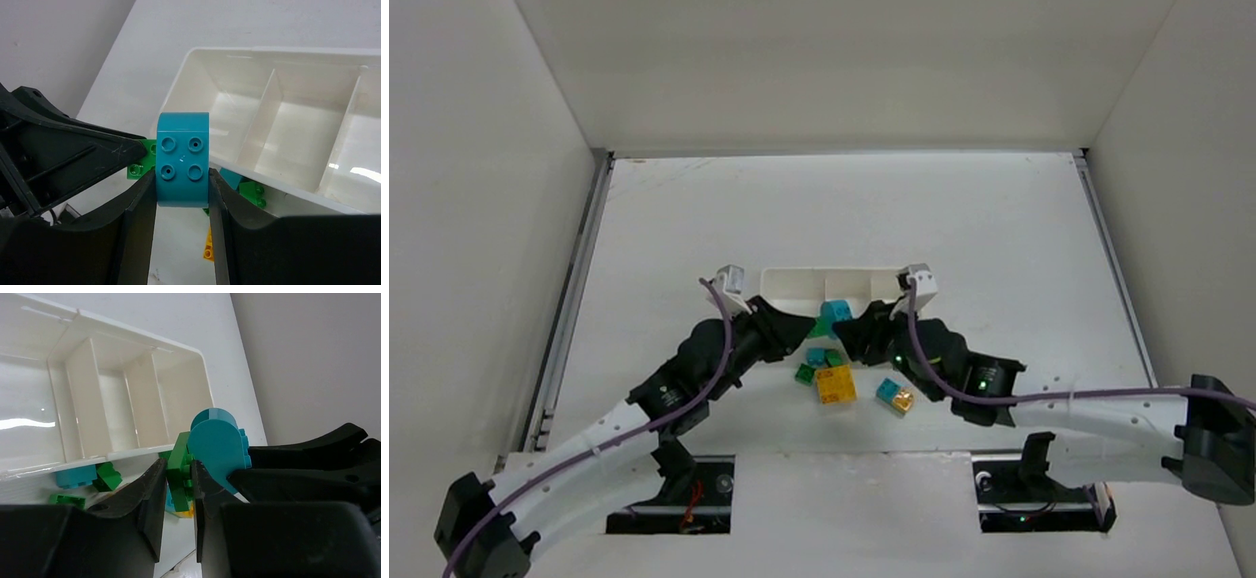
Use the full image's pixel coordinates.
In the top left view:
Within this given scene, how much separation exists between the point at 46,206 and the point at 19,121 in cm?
6.0

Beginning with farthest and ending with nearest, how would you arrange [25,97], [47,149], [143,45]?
1. [143,45]
2. [25,97]
3. [47,149]

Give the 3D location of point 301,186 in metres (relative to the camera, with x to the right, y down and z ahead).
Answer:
(0.130, 0.050, 0.276)

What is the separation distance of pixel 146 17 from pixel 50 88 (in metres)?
0.31

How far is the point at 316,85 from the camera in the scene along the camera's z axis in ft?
0.89

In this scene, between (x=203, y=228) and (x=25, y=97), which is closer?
(x=25, y=97)

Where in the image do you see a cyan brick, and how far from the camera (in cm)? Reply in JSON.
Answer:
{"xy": [181, 148], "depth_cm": 13.7}

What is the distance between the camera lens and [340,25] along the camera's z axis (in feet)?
1.06

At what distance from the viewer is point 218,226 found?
0.09 meters

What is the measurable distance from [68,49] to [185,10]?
0.33 meters

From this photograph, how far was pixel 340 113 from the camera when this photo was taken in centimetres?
28.0

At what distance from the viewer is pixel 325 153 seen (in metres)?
0.27

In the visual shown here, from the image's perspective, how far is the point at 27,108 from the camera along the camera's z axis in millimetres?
162

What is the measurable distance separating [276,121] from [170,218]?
0.21 m

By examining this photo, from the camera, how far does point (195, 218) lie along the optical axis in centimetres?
33.7

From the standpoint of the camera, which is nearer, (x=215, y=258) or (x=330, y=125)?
(x=215, y=258)

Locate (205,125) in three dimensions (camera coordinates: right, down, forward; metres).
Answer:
(0.008, -0.011, 0.142)

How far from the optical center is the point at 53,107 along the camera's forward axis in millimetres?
204
